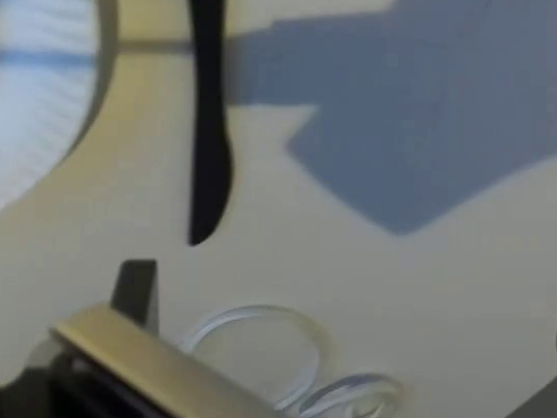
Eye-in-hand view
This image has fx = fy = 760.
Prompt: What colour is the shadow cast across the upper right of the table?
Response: The shadow looks bluish grey.

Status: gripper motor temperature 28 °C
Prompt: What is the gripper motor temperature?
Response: 28 °C

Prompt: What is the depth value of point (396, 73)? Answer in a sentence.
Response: Point (396, 73) sits 333 mm from the camera.

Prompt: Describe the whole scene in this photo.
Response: A pale tabletop is seen from above, with a knife near the top and part of a white ridged plate at the left edge. Clear, round-edged items sit near the bottom, beside what looks like part of the gripper. A large angular shadow falls across the upper right.

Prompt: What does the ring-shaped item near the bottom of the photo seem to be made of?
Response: Clear plastic or glass

